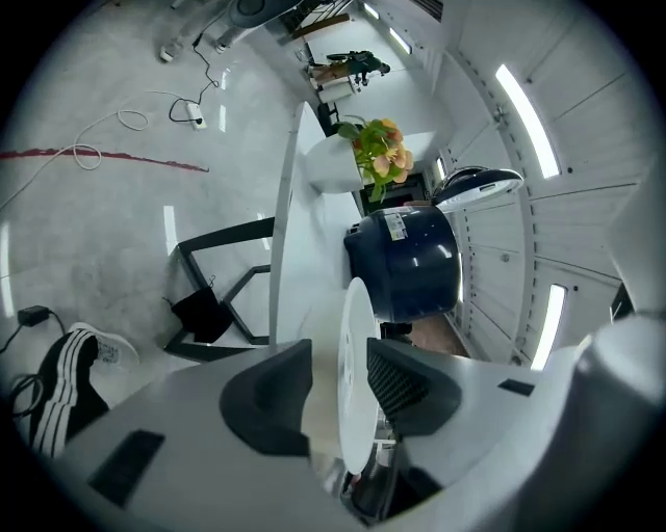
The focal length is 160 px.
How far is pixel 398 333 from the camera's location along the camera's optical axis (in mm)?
2927

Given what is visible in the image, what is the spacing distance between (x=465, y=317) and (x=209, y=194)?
5.257m

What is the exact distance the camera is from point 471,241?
290.3cm

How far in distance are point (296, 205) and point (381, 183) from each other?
0.128m

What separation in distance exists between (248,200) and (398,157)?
3.675 ft

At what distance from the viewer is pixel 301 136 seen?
19.2 cm

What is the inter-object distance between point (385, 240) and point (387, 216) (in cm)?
6.1

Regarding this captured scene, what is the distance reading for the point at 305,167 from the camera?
19.5 cm

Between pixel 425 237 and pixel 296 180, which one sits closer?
pixel 296 180

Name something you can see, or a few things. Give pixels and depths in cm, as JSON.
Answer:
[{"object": "navy rice cooker", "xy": [404, 265], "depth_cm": 26.5}]

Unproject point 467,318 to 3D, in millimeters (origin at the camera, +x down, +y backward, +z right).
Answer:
(1436, -3349, 3507)

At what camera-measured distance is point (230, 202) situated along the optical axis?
842mm

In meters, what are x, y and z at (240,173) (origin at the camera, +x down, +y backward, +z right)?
(-0.662, -0.927, -0.685)

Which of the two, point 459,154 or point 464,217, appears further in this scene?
point 464,217

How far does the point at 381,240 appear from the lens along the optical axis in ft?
0.938

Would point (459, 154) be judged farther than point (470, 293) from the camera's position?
No

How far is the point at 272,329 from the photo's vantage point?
10.8 centimetres

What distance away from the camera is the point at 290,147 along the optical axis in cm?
17.8
